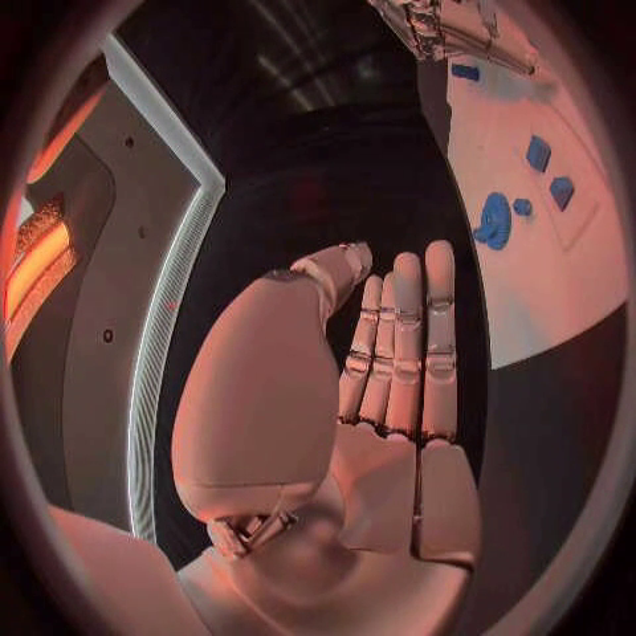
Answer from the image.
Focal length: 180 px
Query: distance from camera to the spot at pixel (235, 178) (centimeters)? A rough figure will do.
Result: 145
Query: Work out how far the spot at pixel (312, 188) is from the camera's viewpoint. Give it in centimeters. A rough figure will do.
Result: 95
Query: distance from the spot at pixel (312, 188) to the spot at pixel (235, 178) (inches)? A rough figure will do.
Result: 42
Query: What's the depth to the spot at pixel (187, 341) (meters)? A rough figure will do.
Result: 1.05
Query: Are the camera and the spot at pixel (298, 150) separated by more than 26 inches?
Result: Yes.
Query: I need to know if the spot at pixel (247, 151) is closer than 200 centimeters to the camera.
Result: Yes.
